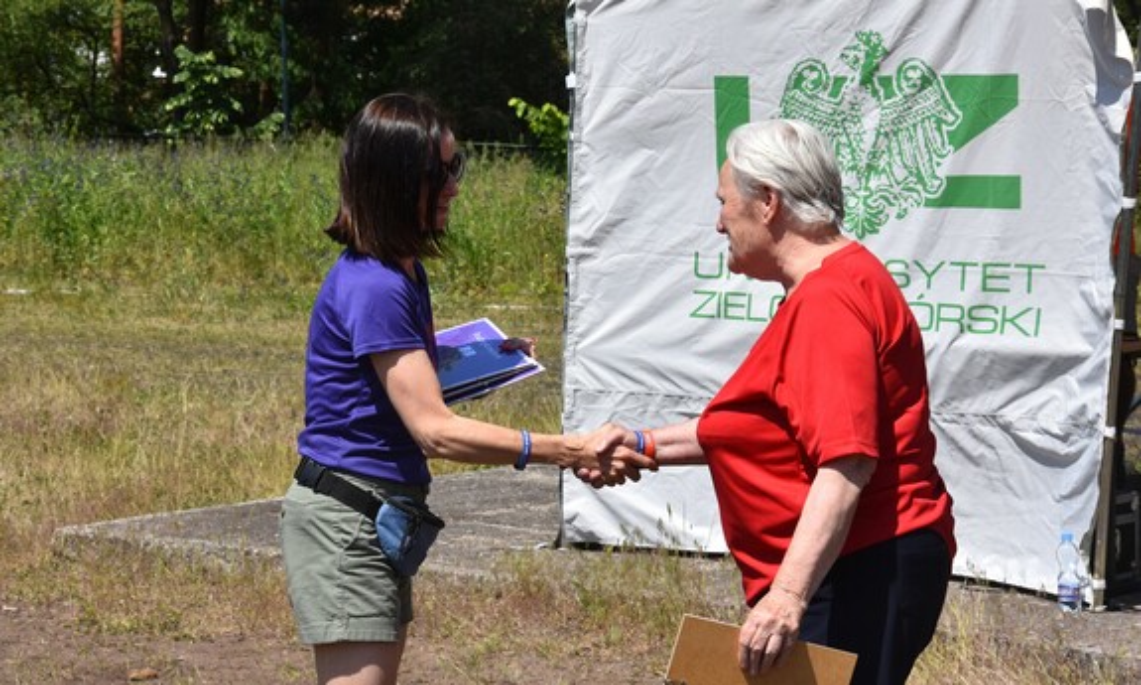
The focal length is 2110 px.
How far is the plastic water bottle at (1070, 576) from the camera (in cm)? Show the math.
Edges: (1070, 533), (1071, 611)
Physical size ~ 27.6 cm
Size in pixels = sqrt((1071 - 1070)**2 + (611 - 533)**2) = 78 px
Distance from the camera = focal length * physical size / size in pixels = 2110 * 27.6 / 78 = 746.6 cm
